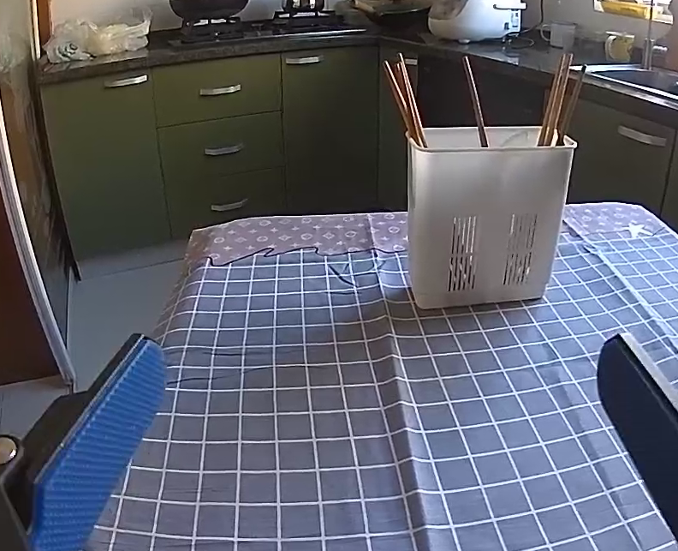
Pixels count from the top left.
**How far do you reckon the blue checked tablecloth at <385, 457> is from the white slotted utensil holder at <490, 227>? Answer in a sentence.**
As the crow flies, the blue checked tablecloth at <385, 457> to the white slotted utensil holder at <490, 227> is 21.6 cm.

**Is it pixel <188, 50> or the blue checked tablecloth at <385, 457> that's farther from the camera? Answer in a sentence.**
When pixel <188, 50> and the blue checked tablecloth at <385, 457> are compared by camera distance, the farther is pixel <188, 50>.

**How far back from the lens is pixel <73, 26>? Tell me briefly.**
Looking through the camera, pixel <73, 26> is about 161.0 cm away.

